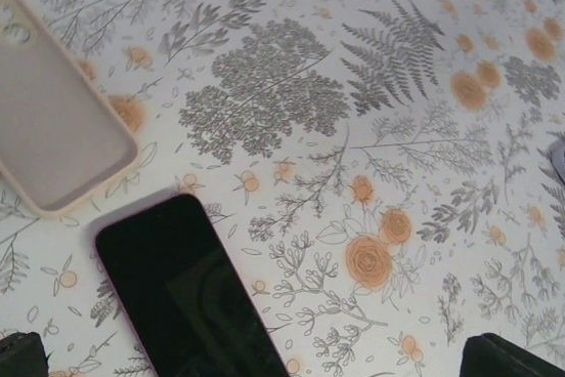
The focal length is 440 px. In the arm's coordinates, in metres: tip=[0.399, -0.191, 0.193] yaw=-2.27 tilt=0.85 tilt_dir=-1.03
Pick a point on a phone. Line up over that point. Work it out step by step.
Phone: at (176, 283)
Spot straight below the gripper: (149, 359)
Gap right in the picture ~ 0.013 m
Gap up in the picture ~ 0.044 m
Picture right, in the arm's axes = (cos(yaw), sin(yaw)) = (cos(-2.27), sin(-2.27)) = (-0.644, -0.765)
Picture up, in the arm's axes = (-sin(yaw), cos(yaw)) = (0.765, -0.644)
Move = gap right * picture right + gap up * picture up = 0.013 * (-0.644, -0.765) + 0.044 * (0.765, -0.644) = (0.025, -0.038) m
New position = tip + move = (0.399, -0.191) + (0.025, -0.038) = (0.424, -0.229) m
Length of the move = sqrt(0.025**2 + (-0.038)**2) = 0.045 m
Lined up before moving (within 0.02 m)? 0.045 >= 0.02, so no
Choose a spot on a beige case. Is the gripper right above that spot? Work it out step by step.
Beige case: at (1, 71)
Spot straight below the gripper: (149, 359)
Gap right in the picture ~ -0.104 m
Gap up in the picture ~ 0.169 m
Picture right, in the arm's axes = (cos(yaw), sin(yaw)) = (cos(-2.27), sin(-2.27)) = (-0.644, -0.765)
Picture up, in the arm's axes = (-sin(yaw), cos(yaw)) = (0.765, -0.644)
Move = gap right * picture right + gap up * picture up = -0.104 * (-0.644, -0.765) + 0.169 * (0.765, -0.644) = (0.196, -0.029) m
New position = tip + move = (0.399, -0.191) + (0.196, -0.029) = (0.595, -0.220) m
Length of the move = sqrt(0.196**2 + (-0.029)**2) = 0.198 m
Lined up (within 0.02 m)? 0.198 >= 0.02, so no
